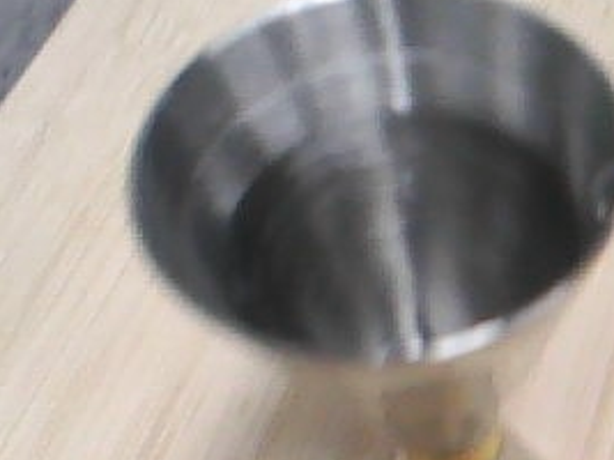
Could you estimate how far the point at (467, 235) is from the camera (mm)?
111mm.

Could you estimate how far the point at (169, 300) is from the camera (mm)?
242mm.

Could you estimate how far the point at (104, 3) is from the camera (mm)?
300mm.

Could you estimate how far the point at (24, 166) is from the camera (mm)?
271mm.

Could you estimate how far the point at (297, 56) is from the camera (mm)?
116mm.

